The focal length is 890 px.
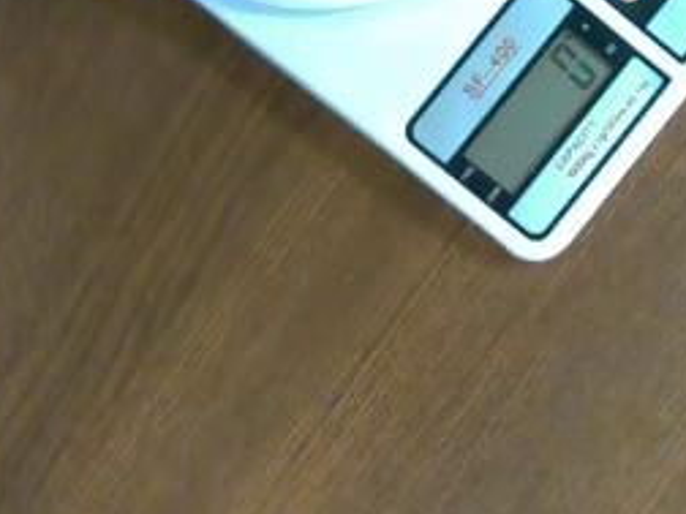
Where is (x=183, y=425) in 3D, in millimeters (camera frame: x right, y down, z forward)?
(-52, 57, 306)

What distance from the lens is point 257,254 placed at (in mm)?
308

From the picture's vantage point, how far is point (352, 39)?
0.285 m

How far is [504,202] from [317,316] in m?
0.074

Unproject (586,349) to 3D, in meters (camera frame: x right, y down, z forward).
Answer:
(0.080, 0.030, 0.283)

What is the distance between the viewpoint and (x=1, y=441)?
31.8 cm

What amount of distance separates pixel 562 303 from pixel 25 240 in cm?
18.4

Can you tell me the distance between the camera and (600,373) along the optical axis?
28.1cm

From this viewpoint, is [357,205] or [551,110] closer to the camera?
[551,110]

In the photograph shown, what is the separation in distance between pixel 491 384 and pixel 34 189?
0.561 ft

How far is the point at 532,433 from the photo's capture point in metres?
0.283

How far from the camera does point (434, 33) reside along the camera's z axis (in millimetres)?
281

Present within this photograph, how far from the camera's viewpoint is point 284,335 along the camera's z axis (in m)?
0.303

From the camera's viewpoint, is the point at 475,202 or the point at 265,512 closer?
the point at 475,202

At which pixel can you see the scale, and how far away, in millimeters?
[540, 47], 277 millimeters

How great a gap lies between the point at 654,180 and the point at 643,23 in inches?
1.99

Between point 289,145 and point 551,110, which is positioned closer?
point 551,110

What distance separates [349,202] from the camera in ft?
0.996
